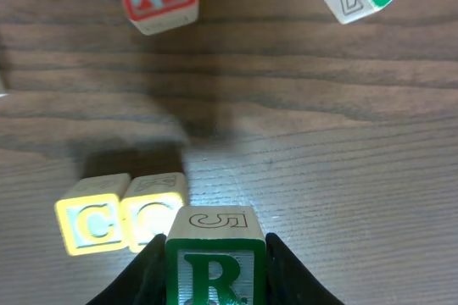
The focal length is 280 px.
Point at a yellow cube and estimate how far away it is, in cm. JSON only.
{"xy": [156, 193], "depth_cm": 13.1}
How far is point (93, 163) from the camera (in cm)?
15.6
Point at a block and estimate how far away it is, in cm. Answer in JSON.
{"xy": [215, 242], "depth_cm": 7.7}
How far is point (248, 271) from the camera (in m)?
0.076
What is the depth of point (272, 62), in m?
0.149
